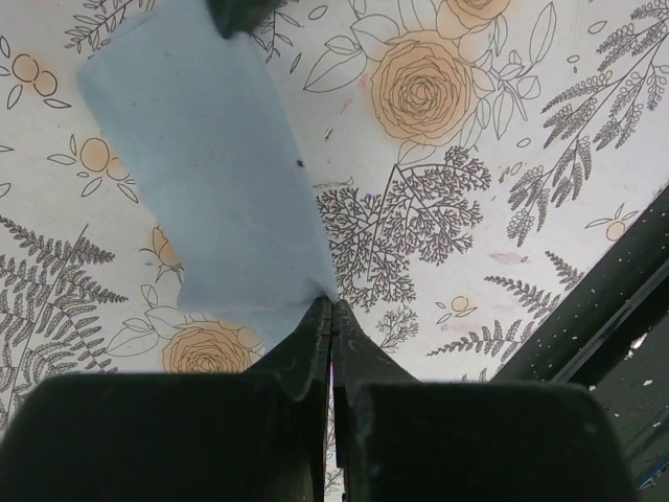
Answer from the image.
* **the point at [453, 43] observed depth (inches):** 6.0
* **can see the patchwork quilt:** no
